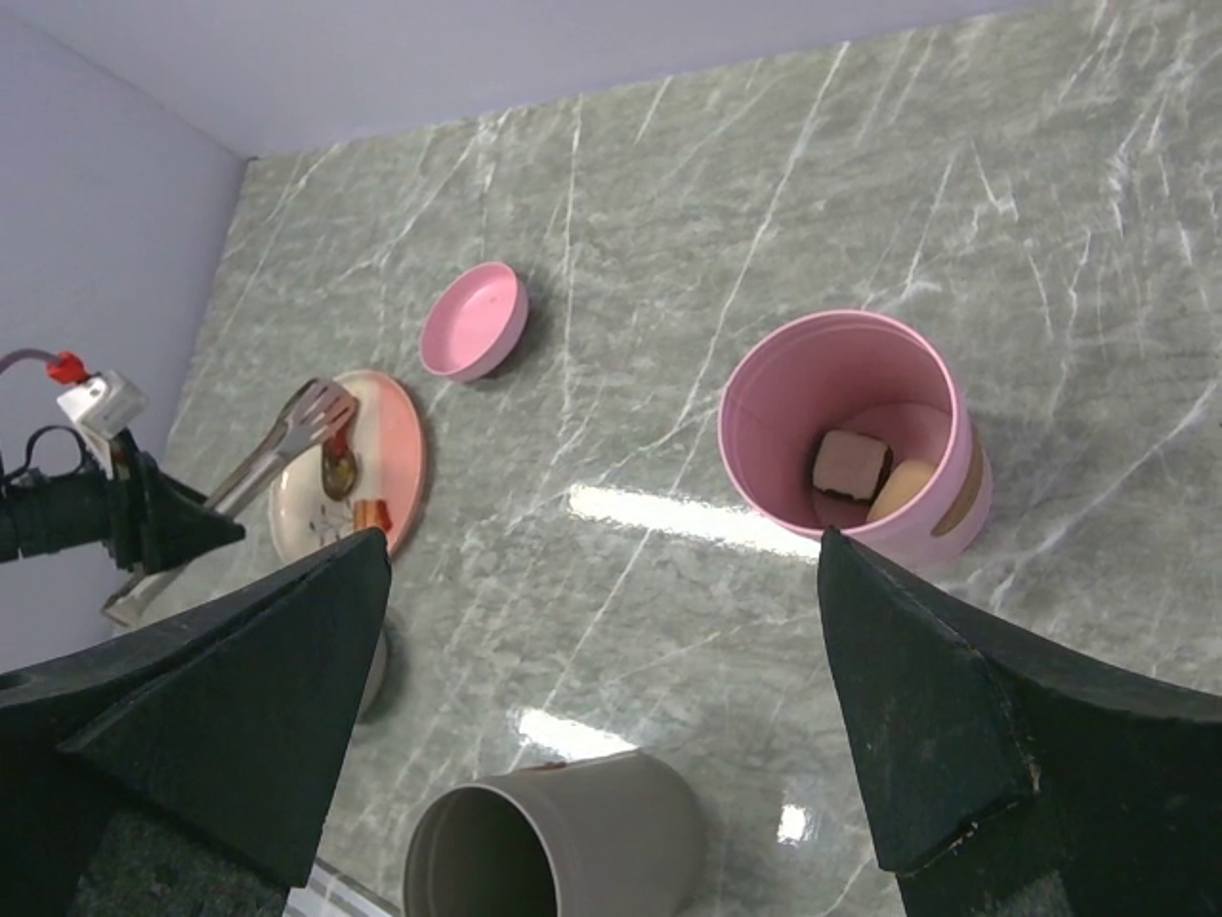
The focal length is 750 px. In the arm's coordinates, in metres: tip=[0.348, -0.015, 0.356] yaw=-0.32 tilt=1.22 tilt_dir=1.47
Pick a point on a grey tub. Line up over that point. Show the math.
Grey tub: pixel (638, 853)
Where the gripper would land: (923, 631)
Error right in the image ≈ -0.144 m
Error up in the image ≈ -0.118 m
Image right, in the arm's axes = (cos(yaw), sin(yaw)) = (cos(-0.32), sin(-0.32)) = (0.949, -0.315)
Image up, in the arm's axes = (-sin(yaw), cos(yaw)) = (0.315, 0.949)
Move = error right × image right + error up × image up = -0.144 × (0.949, -0.315) + (-0.118) × (0.315, 0.949) = (-0.174, -0.067) m
Goal = tip + move = (0.348, -0.015) + (-0.174, -0.067) = (0.174, -0.082) m
Distance to move = √((-0.174)² + (-0.067)²) = 0.186 m
Lined up already (within 0.02 m)? 0.186 ≥ 0.02, so no
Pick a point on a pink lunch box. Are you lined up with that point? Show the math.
Pink lunch box: pixel (842, 331)
Where the gripper would land: (923, 631)
Error right in the image ≈ 0.001 m
Error up in the image ≈ 0.135 m
Image right, in the arm's axes = (cos(yaw), sin(yaw)) = (cos(-0.32), sin(-0.32)) = (0.949, -0.315)
Image up, in the arm's axes = (-sin(yaw), cos(yaw)) = (0.315, 0.949)
Move = error right × image right + error up × image up = 0.001 × (0.949, -0.315) + 0.135 × (0.315, 0.949) = (0.043, 0.128) m
Goal = tip + move = (0.348, -0.015) + (0.043, 0.128) = (0.391, 0.113) m
Distance to move = √(0.043² + 0.128²) = 0.135 m
Lined up (within 0.02 m)? 0.135 ≥ 0.02, so no
